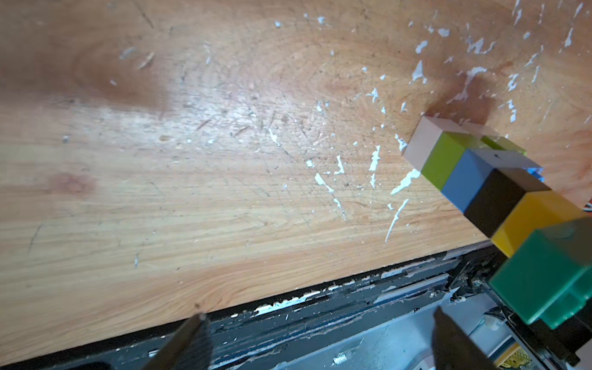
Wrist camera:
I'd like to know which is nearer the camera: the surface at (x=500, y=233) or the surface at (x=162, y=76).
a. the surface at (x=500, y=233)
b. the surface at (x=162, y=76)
b.
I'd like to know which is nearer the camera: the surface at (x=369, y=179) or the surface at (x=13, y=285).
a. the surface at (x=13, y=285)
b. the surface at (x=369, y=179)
a.
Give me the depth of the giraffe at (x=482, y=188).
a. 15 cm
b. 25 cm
a.
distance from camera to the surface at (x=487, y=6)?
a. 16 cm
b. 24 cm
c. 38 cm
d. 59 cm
a.
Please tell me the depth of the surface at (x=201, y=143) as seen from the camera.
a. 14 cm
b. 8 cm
a.
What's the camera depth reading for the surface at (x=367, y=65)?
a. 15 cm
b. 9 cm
a.
